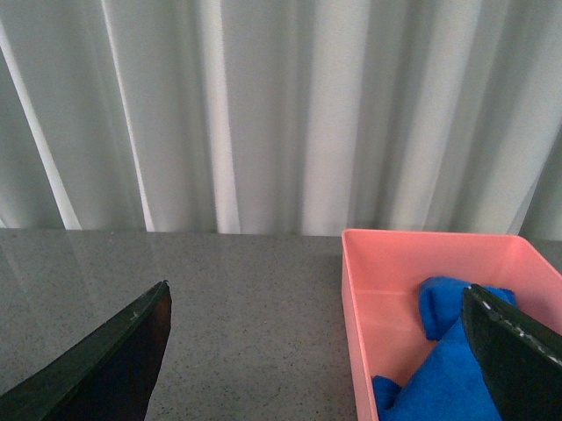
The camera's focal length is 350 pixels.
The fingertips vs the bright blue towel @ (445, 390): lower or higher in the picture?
higher
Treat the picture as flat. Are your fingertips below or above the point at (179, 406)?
above
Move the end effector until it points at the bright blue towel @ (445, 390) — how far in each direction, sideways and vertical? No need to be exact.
right 15 cm; down 24 cm
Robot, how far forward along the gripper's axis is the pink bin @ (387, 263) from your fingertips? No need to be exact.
about 33 cm
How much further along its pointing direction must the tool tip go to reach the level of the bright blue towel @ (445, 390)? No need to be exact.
about 12 cm
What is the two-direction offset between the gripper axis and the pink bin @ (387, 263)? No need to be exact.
right 15 cm; down 25 cm
